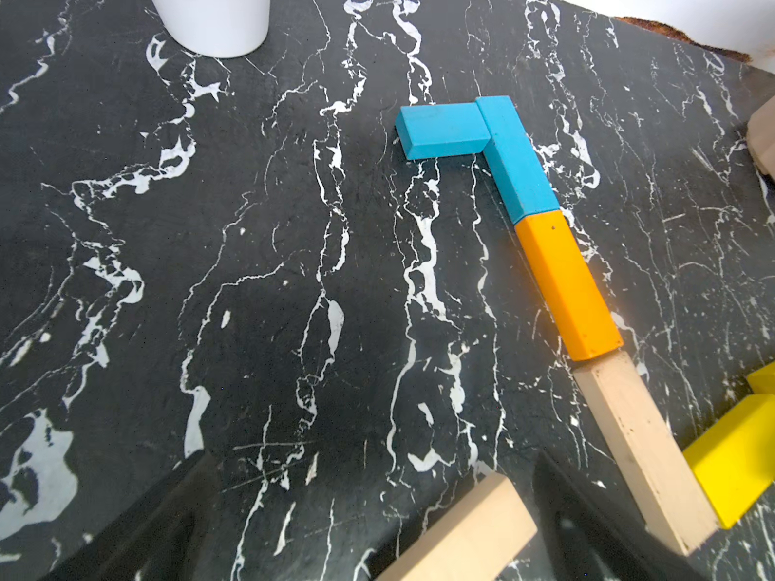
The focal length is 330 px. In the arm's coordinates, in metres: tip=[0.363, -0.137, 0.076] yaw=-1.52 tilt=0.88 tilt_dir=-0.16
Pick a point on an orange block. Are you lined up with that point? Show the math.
Orange block: at (578, 308)
Where the gripper would land, going straight down: (342, 449)
Offset right in the picture ≈ 0.133 m
Offset up in the picture ≈ 0.068 m
Picture right, in the arm's axes = (cos(yaw), sin(yaw)) = (cos(-1.52), sin(-1.52)) = (0.051, -0.999)
Picture up, in the arm's axes = (-sin(yaw), cos(yaw)) = (0.999, 0.051)
Move = offset right × picture right + offset up × picture up = 0.133 × (0.051, -0.999) + 0.068 × (0.999, 0.051) = (0.075, -0.129) m
New position = tip + move = (0.363, -0.137) + (0.075, -0.129) = (0.438, -0.266) m
Distance to move = √(0.075² + (-0.129)²) = 0.149 m
Lined up (within 0.02 m)? 0.149 ≥ 0.02, so no
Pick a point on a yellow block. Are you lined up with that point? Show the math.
Yellow block: at (737, 458)
Where the gripper would land, going straight down: (342, 449)
Offset right in the picture ≈ 0.214 m
Offset up in the picture ≈ -0.007 m
Picture right, in the arm's axes = (cos(yaw), sin(yaw)) = (cos(-1.52), sin(-1.52)) = (0.051, -0.999)
Picture up, in the arm's axes = (-sin(yaw), cos(yaw)) = (0.999, 0.051)
Move = offset right × picture right + offset up × picture up = 0.214 × (0.051, -0.999) + (-0.007) × (0.999, 0.051) = (0.004, -0.214) m
New position = tip + move = (0.363, -0.137) + (0.004, -0.214) = (0.367, -0.351) m
Distance to move = √(0.004² + (-0.214)²) = 0.214 m
Lined up (within 0.02 m)? 0.214 ≥ 0.02, so no
